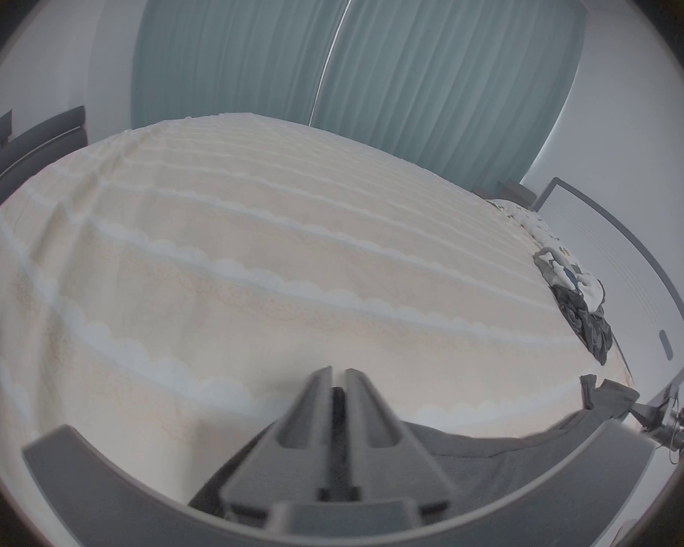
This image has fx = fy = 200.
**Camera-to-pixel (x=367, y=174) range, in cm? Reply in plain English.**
41.9 cm or so.

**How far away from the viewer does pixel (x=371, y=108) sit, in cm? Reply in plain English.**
Somewhere near 103.7 cm.

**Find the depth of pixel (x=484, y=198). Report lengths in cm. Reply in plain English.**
Roughly 125.8 cm from the viewpoint.

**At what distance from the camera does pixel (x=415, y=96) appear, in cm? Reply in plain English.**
Maybe 95.4 cm.

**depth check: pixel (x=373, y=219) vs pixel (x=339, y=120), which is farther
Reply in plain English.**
It's pixel (x=339, y=120).

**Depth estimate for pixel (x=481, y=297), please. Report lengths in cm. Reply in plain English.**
Maybe 21.2 cm.

